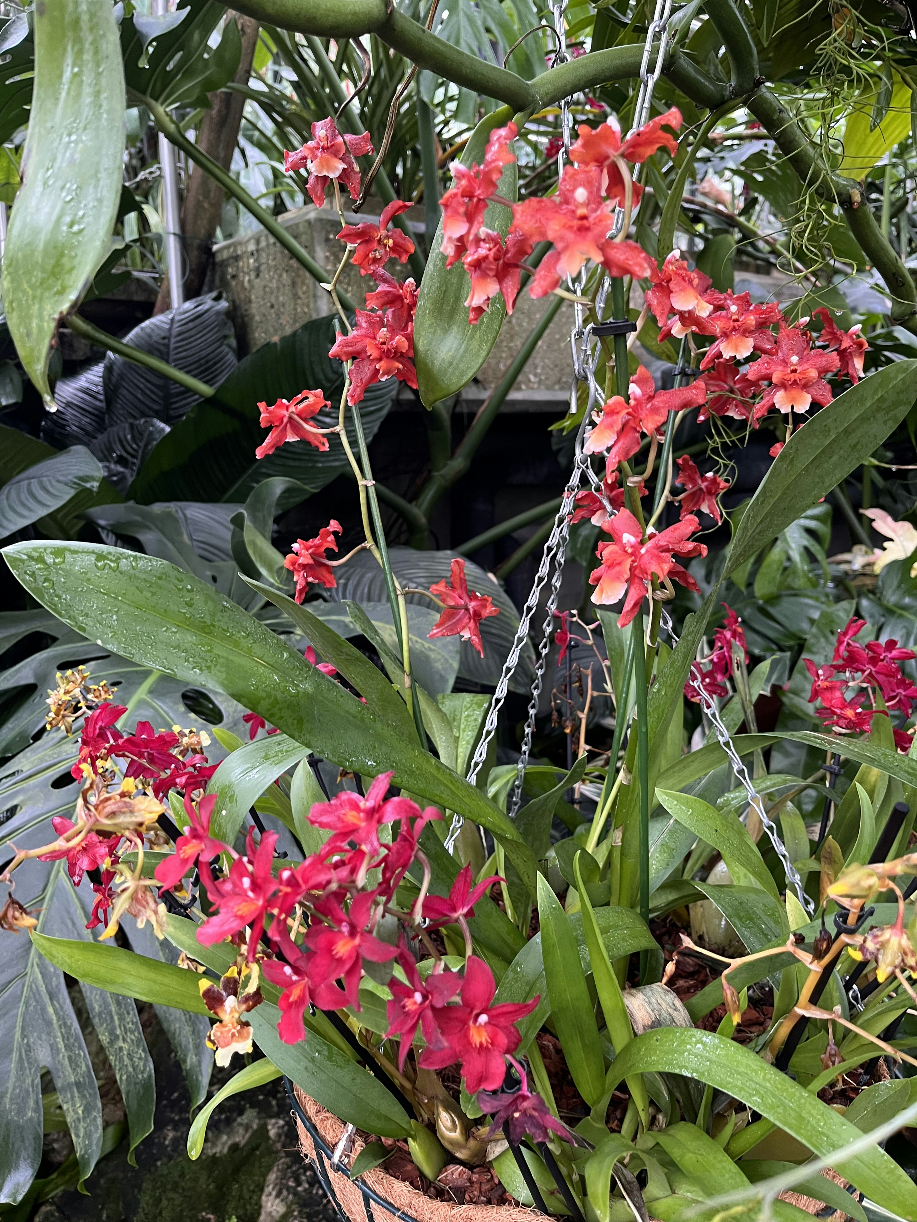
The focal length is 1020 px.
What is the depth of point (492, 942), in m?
0.734
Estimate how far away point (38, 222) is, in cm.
49.6
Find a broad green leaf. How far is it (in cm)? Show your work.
Position in the image: (449, 295)
Edges: (432, 405), (503, 107)
Apparent size = √((503 - 432)² + (405 - 107)²) = 306 px
Real size ≈ 21.0 cm
Depth = focal length × real size / apparent size = 1020 × 21.0 / 306 = 70.0 cm
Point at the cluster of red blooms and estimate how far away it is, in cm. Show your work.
Position in the image: (347, 934)
Edges: (182, 835), (516, 1033)
Apparent size = √((516 - 182)² + (1033 - 835)²) = 388 px
Real size ≈ 21.0 cm
Depth = focal length × real size / apparent size = 1020 × 21.0 / 388 = 55.2 cm
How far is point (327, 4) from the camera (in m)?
0.572
